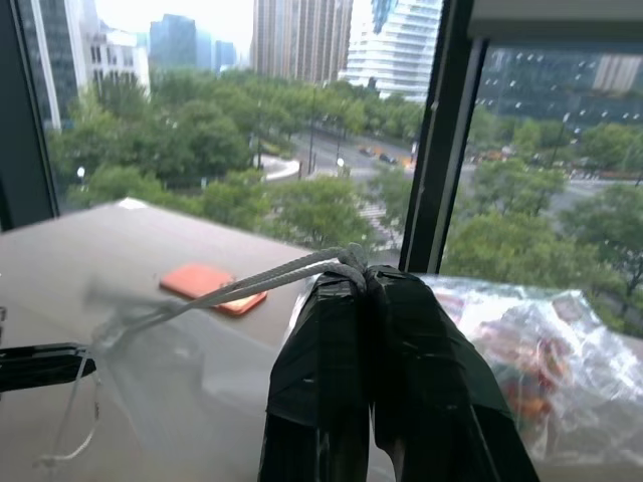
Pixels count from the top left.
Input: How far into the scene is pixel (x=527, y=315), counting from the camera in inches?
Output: about 17.0 inches
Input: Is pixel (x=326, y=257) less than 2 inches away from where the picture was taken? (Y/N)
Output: N
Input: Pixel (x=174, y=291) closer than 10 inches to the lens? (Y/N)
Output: N
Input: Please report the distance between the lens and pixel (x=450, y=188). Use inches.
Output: about 35.7 inches
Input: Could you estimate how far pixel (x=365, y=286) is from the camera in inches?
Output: about 3.6 inches
